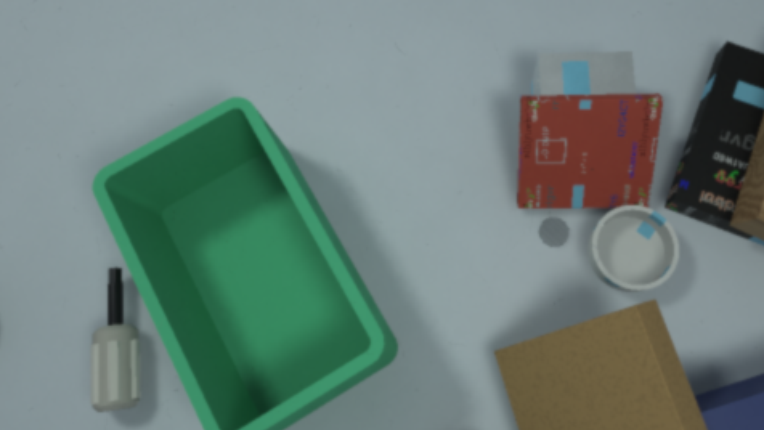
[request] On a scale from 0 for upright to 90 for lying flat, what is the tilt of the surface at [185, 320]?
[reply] 0 deg
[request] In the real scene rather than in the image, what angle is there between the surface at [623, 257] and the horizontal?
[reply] 0 deg
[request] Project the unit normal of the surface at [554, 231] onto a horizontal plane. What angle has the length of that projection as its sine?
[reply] 0 deg
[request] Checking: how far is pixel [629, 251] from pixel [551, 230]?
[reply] 2 inches
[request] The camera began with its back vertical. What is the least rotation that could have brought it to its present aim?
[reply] 75 deg
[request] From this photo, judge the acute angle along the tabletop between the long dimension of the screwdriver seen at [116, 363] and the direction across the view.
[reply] 83 deg
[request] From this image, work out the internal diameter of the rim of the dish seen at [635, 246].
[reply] 2 inches
